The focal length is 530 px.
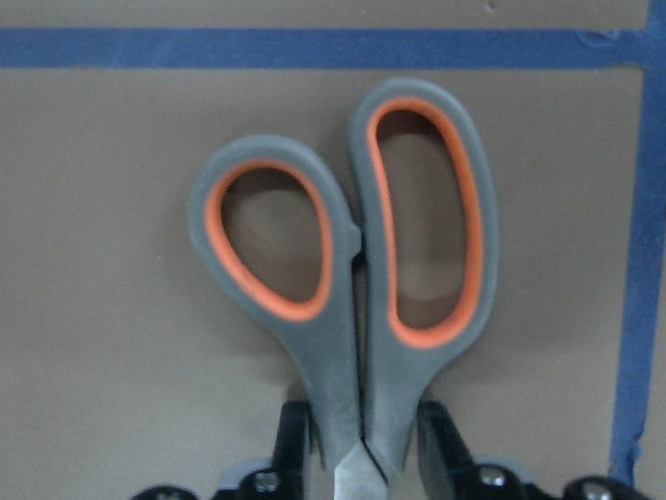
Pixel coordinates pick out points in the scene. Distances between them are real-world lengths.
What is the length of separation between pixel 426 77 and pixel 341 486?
11.4cm

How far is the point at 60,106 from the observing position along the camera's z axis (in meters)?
0.139

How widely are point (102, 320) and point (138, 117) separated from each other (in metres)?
0.057

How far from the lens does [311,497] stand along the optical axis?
163 millimetres

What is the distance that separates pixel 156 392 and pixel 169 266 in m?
0.038

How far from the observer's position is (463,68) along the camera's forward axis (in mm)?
140

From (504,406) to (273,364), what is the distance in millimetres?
68

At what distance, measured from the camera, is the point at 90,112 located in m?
0.139

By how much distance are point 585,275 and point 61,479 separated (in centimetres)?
16.3

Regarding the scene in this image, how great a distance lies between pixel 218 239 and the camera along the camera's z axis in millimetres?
141

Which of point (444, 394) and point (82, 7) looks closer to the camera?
point (82, 7)

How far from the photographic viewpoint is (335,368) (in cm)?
14.2

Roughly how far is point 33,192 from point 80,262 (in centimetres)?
2.2

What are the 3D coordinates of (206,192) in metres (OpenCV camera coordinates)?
(-0.033, -0.015, 0.139)

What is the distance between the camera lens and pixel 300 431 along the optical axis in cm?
14.0

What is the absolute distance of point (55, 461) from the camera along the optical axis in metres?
0.156

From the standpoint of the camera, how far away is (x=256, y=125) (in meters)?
0.141

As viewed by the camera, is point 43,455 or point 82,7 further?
point 43,455

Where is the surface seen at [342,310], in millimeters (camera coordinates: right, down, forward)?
(3, 16, 140)

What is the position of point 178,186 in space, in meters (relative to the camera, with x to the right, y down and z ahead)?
(-0.042, -0.017, 0.143)
